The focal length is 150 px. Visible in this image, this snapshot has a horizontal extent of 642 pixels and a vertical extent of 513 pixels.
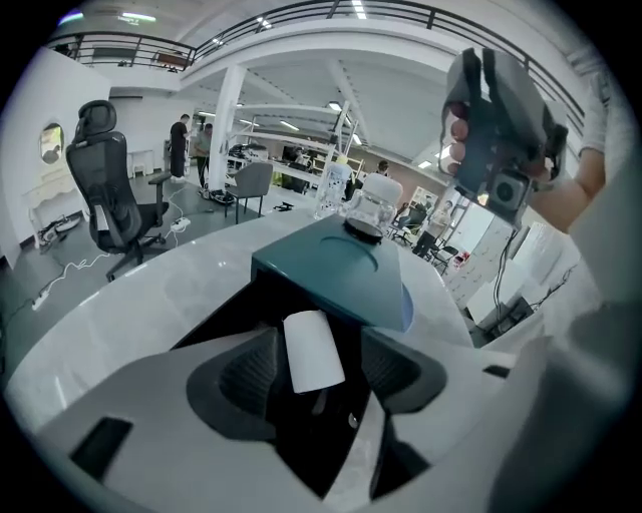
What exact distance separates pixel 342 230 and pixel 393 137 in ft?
17.310

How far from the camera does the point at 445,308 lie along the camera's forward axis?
32.1 cm

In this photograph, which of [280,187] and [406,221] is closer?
[280,187]

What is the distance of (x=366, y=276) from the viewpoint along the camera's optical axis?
15.9cm

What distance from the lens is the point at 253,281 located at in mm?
140

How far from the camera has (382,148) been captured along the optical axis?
14.986ft

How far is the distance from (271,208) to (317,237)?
9.796 ft

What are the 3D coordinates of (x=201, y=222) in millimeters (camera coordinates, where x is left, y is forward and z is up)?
(1509, 1611, 415)

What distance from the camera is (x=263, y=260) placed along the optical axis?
135 millimetres

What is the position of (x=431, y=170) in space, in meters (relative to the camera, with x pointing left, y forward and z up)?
(-3.950, 4.166, 2.986)

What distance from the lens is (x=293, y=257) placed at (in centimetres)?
15.2

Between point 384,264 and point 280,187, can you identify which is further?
point 280,187

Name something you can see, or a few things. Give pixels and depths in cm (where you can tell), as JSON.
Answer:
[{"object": "black box", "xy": [230, 317]}, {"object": "teal lid", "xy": [337, 266], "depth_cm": 16.1}, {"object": "short white cylinder", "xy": [312, 347]}]

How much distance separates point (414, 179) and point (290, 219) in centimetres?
597.2

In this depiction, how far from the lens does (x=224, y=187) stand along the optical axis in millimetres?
2573

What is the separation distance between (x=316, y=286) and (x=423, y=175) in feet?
20.679

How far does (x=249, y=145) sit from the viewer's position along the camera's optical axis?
196.7cm

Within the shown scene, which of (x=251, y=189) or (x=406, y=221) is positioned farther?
(x=406, y=221)
